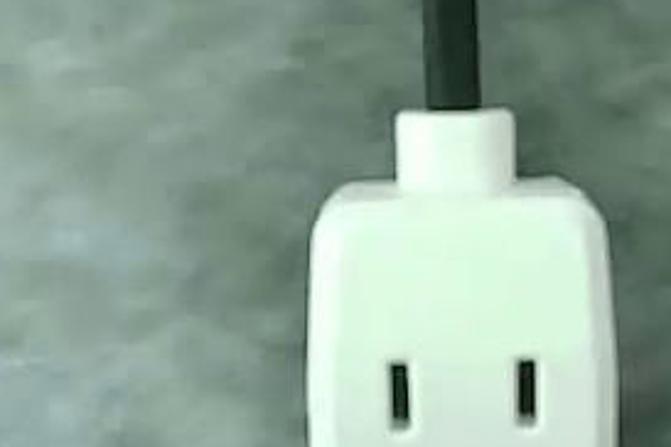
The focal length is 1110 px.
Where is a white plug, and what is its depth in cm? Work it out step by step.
Location: (463, 367)
Endpoints: (308, 395), (615, 395)
Span in pixels = 615 - 308 = 307 px
Actual span ≈ 2.9 cm
Distance = focal length * actual span / span in pixels = 1110 * 2.9 / 307 = 10.5 cm
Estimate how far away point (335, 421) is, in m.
0.105
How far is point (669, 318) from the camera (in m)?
0.122
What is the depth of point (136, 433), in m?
0.123
